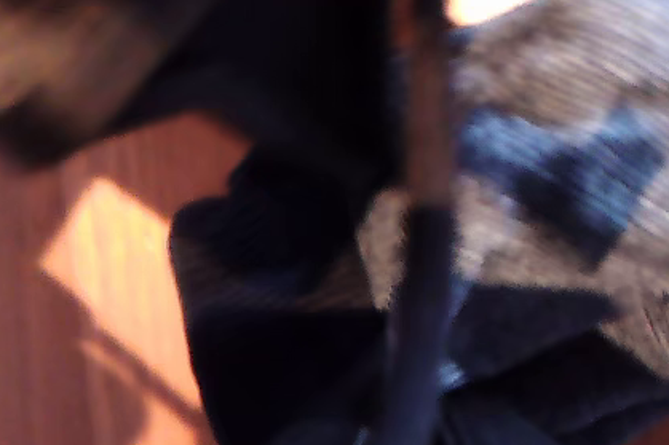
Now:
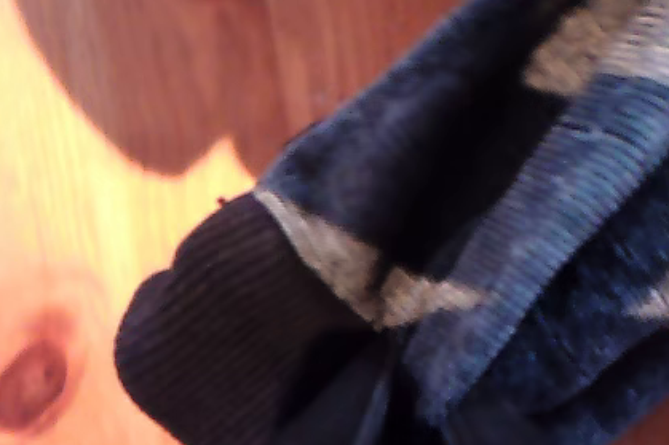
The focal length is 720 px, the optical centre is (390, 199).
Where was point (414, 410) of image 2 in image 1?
on the gripper
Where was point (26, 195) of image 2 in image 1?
out of view
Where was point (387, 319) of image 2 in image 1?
moved
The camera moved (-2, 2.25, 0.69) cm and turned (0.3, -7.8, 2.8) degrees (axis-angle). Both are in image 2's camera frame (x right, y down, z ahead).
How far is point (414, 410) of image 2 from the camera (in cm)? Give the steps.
Match in image 1: it moves with the camera, so can't triangulate
Depth ≈ 10.3 cm
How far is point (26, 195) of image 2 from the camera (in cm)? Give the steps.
Match in image 1: out of view, so can't triangulate
Depth ≈ 16.3 cm
